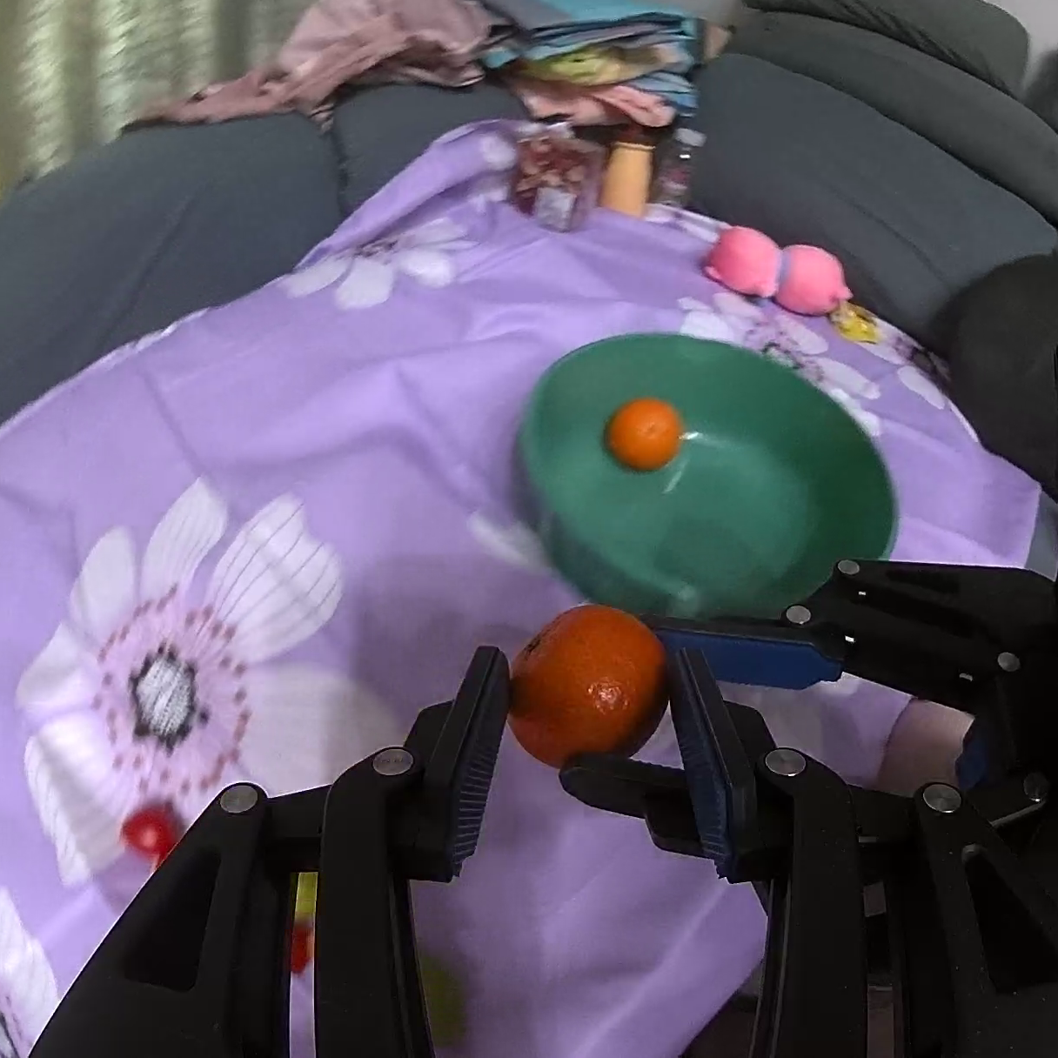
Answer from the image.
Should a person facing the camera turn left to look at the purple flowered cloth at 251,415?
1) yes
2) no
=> 2) no
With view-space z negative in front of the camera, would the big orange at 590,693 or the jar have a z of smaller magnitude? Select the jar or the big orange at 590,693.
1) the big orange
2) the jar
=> 1) the big orange
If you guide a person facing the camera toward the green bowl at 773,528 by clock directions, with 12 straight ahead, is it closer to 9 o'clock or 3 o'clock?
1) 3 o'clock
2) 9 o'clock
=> 2) 9 o'clock
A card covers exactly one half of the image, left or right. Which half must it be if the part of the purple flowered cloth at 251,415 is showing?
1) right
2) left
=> 1) right
